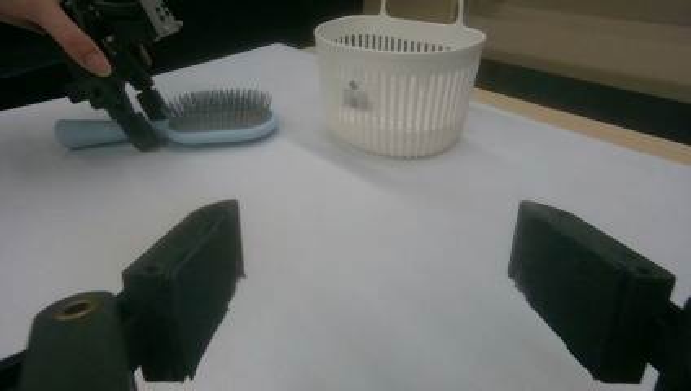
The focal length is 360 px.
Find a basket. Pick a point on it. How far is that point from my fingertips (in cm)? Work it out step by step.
Where the fingertips would meet: pixel (373, 215), depth ~ 11.2 cm
Basket: pixel (396, 62), depth ~ 29.9 cm
Ahead = object depth - fingertip depth = 29.9 - 11.2 = 18.7 cm
Right of the fingertips ~ 3.4 cm
Down from the fingertips ~ -11.8 cm
Total distance = sqrt(ahead**2 + right**2 + down**2) = sqrt(18.7**2 + 3.4**2 + (-11.8)**2) = 22.4 cm
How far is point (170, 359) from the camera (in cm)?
6.4
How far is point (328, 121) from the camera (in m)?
0.382
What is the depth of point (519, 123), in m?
0.415
